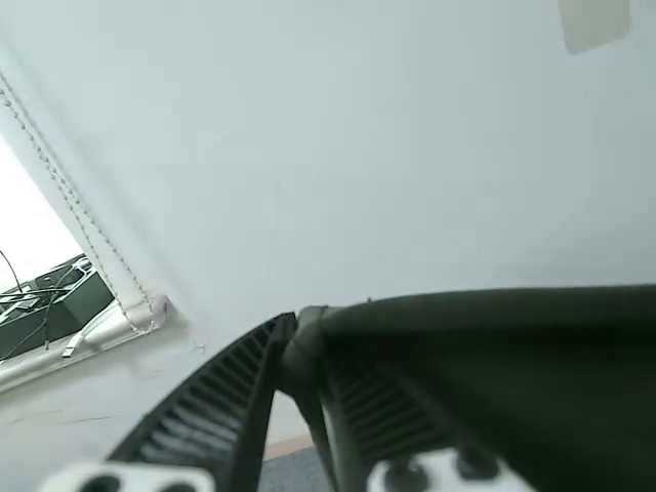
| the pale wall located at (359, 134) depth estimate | 486 mm. |
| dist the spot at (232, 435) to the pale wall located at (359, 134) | 432 mm. |
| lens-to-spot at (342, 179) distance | 507 mm. |
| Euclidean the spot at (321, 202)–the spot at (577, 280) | 309 mm. |
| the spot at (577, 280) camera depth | 536 mm. |
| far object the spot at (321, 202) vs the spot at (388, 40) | The spot at (321, 202). |
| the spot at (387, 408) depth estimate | 94 mm. |
